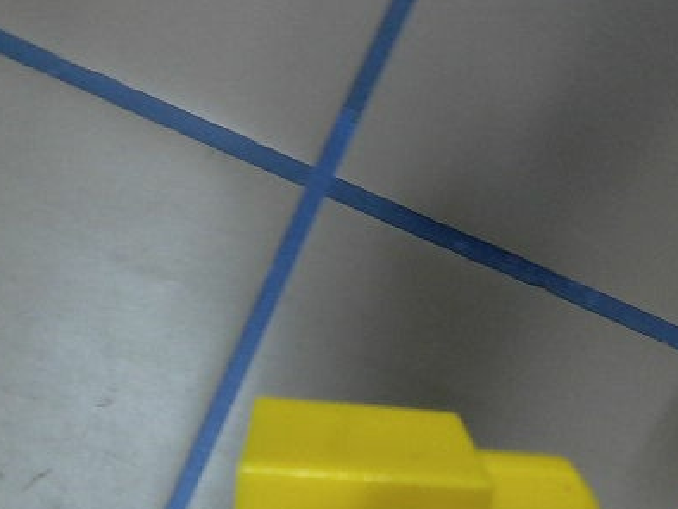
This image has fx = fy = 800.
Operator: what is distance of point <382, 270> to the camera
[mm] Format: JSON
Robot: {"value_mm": 380}
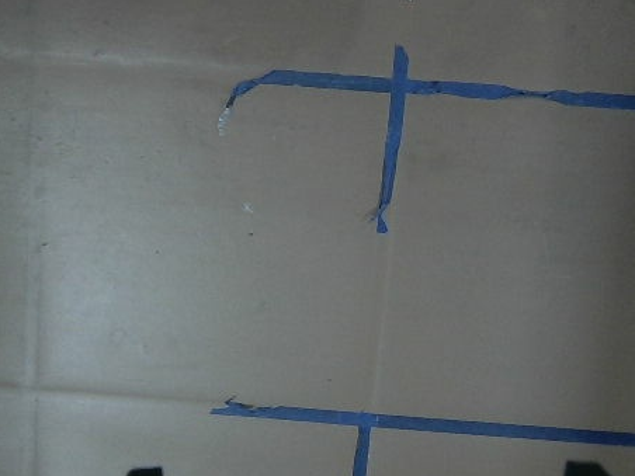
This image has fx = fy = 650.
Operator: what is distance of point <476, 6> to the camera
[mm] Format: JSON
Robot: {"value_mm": 439}
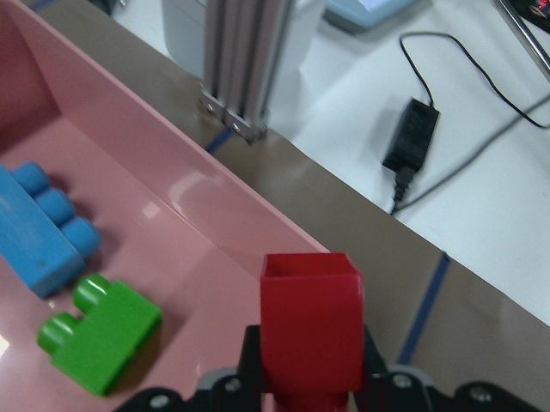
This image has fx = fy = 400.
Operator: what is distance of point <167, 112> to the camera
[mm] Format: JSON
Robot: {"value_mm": 386}
